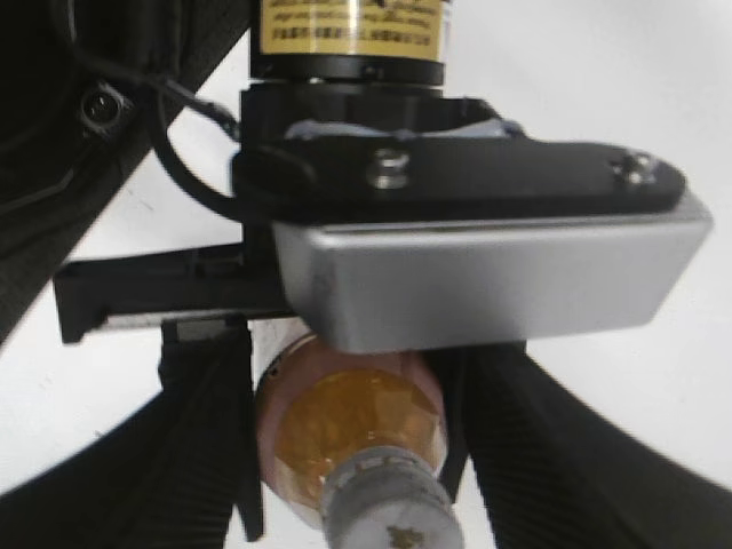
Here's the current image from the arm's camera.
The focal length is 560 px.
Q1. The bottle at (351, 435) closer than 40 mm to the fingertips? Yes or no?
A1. Yes

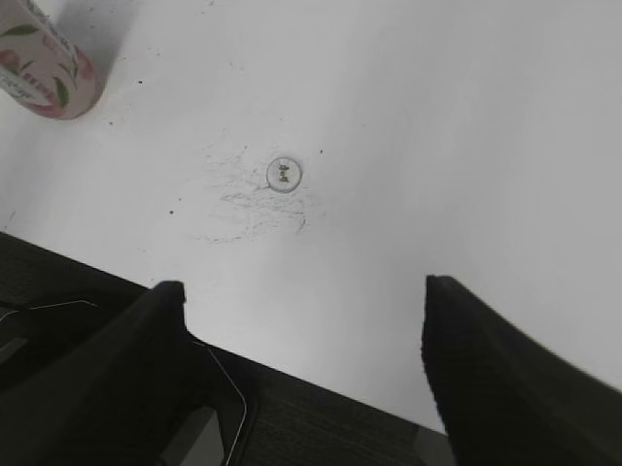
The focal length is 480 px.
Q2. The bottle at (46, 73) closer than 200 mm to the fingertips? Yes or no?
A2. No

